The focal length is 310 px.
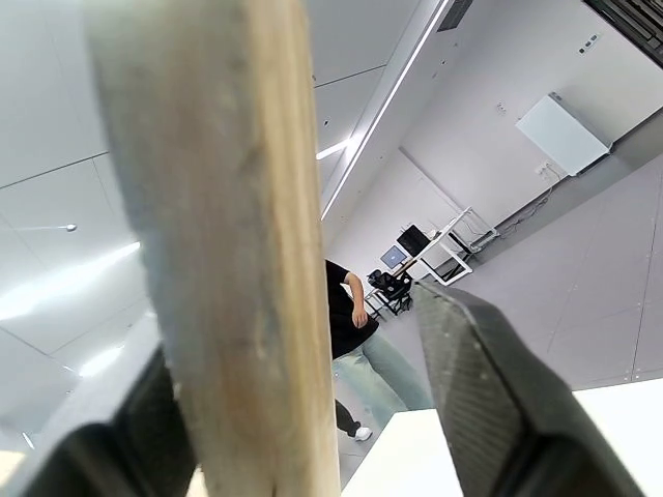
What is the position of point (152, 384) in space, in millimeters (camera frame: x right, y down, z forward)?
(-31, 21, 56)

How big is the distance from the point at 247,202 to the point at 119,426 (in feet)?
0.134

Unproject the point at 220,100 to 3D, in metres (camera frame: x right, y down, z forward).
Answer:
(-0.015, -0.022, 0.043)

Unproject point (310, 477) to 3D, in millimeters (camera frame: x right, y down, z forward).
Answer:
(-4, 42, 63)

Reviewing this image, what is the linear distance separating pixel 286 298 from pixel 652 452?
440mm

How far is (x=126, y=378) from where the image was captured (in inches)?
2.16

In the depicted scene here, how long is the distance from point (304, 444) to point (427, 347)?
4.5cm

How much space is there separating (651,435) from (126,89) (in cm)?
48.5

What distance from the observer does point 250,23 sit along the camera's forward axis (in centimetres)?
4.1

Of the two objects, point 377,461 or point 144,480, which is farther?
point 377,461

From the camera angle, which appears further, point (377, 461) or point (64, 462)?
point (377, 461)

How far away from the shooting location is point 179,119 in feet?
0.141

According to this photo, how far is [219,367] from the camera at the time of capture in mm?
54

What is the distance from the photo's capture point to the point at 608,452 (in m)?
0.049

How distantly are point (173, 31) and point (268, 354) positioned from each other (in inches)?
1.89

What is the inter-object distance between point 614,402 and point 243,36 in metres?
0.527

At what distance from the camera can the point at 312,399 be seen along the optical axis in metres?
0.059

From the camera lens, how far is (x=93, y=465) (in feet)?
0.161

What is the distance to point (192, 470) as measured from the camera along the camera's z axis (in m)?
0.064

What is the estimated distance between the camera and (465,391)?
69 mm
